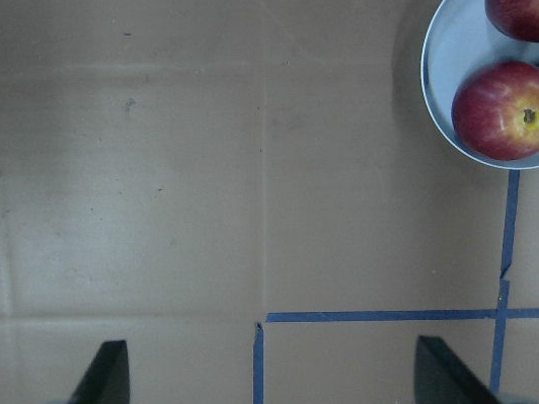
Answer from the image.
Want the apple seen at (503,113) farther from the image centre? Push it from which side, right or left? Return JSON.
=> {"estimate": "left"}
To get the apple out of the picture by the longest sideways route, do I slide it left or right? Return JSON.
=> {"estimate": "left"}
